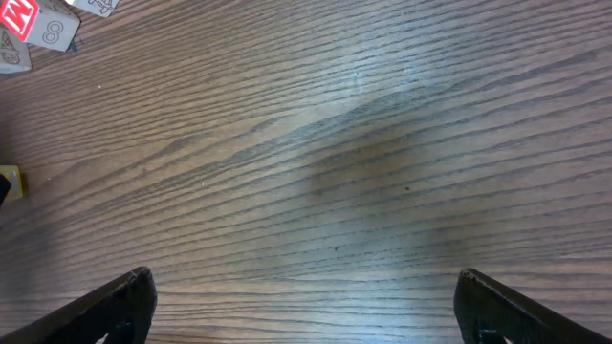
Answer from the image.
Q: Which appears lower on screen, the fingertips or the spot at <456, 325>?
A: The spot at <456, 325>
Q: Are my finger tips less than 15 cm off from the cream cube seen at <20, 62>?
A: No
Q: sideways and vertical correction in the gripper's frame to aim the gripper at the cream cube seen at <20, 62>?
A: Left 23.7 cm / up 4.7 cm
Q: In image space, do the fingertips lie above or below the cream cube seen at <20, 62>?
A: Below
